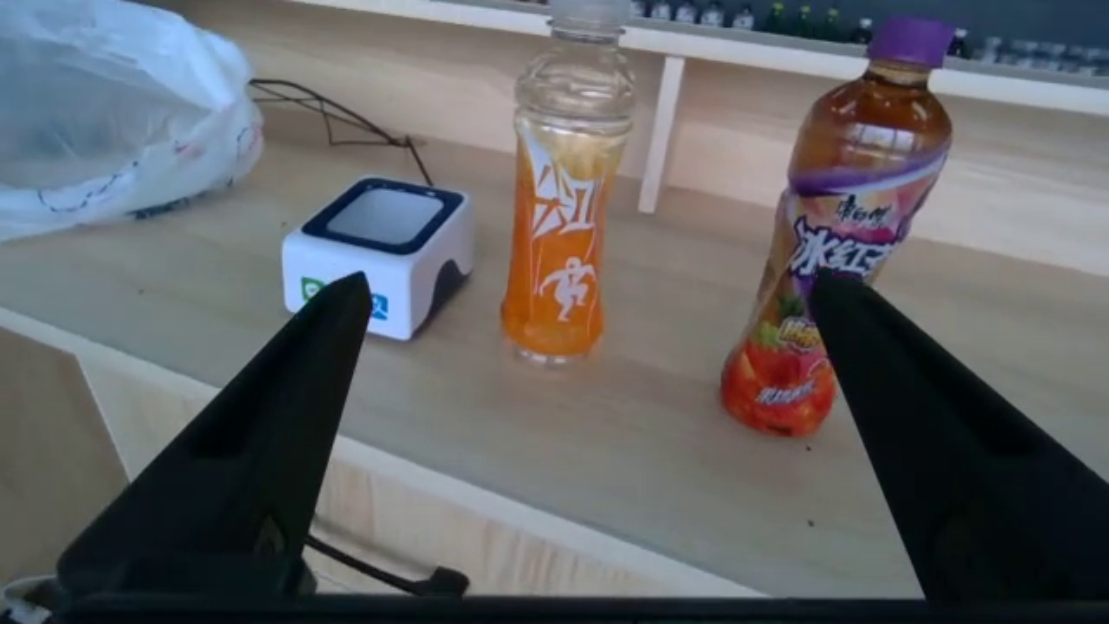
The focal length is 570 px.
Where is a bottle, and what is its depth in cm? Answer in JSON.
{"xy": [875, 130], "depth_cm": 22.1}
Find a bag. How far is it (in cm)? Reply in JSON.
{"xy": [129, 111], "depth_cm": 60.9}
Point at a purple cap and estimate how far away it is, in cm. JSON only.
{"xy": [910, 40], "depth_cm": 21.4}
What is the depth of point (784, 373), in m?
0.291
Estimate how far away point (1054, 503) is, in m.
0.067
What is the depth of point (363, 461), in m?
0.297
